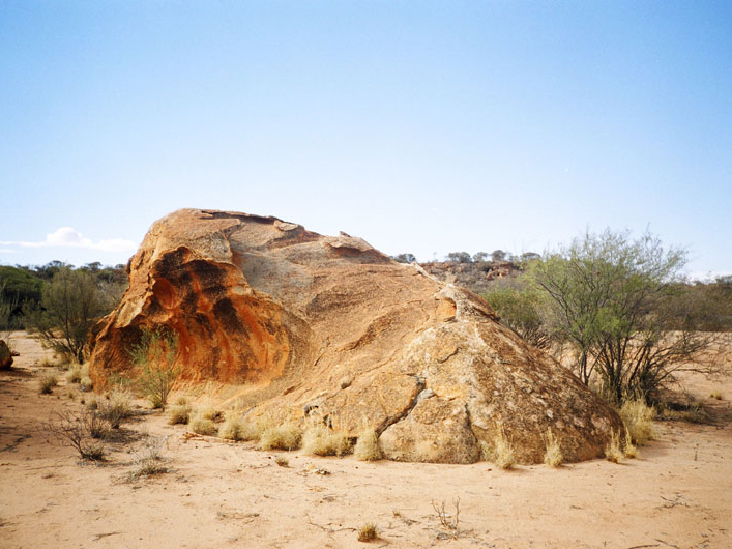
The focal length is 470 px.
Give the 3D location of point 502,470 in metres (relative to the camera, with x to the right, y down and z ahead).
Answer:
(1.47, 2.12, 5.09)

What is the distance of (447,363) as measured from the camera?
6.34 m

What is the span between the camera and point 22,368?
1241 centimetres

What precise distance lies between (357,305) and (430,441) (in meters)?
3.22

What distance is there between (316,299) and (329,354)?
1203 mm

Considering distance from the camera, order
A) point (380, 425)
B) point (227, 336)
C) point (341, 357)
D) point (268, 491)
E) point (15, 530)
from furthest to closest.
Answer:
point (227, 336) > point (341, 357) > point (380, 425) > point (268, 491) > point (15, 530)

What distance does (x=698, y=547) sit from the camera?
3.57 metres

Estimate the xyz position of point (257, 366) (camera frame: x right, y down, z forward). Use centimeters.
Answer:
(-190, 160, 810)

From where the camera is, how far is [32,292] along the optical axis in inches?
958

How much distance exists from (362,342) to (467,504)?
11.3ft

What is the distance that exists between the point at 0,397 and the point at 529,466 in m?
9.16

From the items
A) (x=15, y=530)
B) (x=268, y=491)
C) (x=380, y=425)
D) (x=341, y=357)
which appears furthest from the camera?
(x=341, y=357)

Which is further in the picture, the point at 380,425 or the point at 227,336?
the point at 227,336

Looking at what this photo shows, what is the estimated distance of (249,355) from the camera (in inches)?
326

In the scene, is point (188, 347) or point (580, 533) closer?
point (580, 533)

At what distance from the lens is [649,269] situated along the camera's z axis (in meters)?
9.37

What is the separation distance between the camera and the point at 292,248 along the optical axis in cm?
935

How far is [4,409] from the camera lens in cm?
743

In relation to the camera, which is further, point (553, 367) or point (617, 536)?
point (553, 367)

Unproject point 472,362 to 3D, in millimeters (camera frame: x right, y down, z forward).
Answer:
(1410, 1163, 6241)

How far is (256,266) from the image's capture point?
8618 millimetres

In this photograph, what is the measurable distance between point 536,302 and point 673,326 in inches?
132

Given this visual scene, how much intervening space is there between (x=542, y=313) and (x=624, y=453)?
5.02 metres
